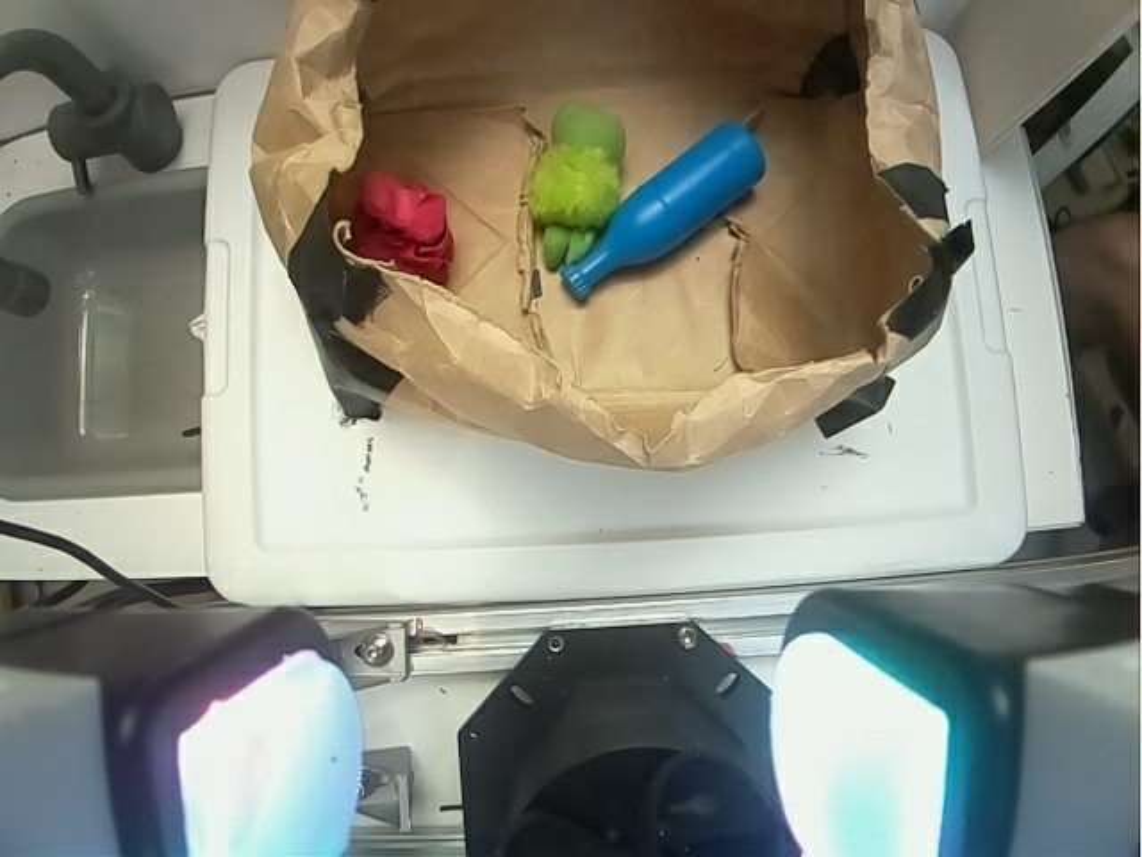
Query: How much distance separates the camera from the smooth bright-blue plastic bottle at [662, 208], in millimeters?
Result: About 270 millimeters.
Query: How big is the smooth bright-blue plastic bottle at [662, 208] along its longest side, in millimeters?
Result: Roughly 111 millimeters.
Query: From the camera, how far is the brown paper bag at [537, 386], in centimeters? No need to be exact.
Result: Approximately 17 centimeters.
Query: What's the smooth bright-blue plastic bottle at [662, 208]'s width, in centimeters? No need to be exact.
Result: Roughly 3 centimeters.
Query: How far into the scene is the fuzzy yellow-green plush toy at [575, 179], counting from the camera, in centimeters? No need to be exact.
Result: Approximately 27 centimeters.
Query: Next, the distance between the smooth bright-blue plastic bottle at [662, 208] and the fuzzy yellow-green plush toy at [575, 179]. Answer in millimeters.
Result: It's about 43 millimeters.
